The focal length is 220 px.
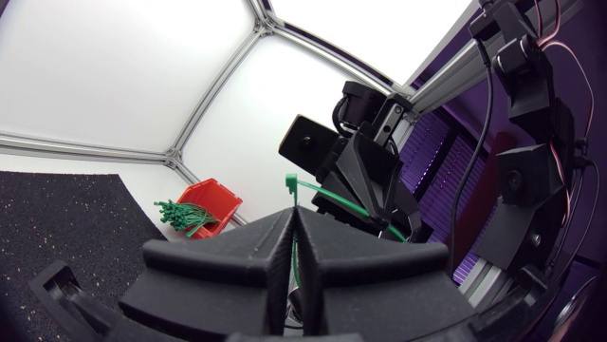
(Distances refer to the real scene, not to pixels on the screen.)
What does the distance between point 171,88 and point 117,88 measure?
234mm

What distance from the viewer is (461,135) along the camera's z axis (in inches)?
85.42

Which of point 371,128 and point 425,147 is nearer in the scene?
point 371,128

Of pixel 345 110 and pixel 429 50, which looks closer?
pixel 345 110

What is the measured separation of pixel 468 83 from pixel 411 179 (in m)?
2.284

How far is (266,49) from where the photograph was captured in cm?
86.0

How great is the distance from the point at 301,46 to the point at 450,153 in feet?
7.900

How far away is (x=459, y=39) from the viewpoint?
124.5 cm

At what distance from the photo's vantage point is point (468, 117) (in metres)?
2.004

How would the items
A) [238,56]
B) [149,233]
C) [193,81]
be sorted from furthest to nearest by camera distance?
[238,56]
[193,81]
[149,233]

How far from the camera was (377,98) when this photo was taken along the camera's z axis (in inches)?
9.31

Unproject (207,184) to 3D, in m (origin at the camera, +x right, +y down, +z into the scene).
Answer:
(-0.299, 0.102, 0.690)

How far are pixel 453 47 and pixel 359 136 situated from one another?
6.745 feet

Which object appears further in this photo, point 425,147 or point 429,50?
point 425,147

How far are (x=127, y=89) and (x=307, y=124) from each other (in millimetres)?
637

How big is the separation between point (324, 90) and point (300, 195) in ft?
1.362

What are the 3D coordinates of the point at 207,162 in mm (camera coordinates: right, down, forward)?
(-372, 34, 865)

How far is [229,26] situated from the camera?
2.349 feet

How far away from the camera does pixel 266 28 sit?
0.835 metres

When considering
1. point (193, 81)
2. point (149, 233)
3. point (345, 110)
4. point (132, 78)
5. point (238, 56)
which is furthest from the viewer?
point (238, 56)

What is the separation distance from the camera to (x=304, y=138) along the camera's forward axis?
20.0cm

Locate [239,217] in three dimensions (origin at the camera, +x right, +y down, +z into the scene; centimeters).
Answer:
(-21.8, 24.6, 80.9)

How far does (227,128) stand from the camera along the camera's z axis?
86.1 cm
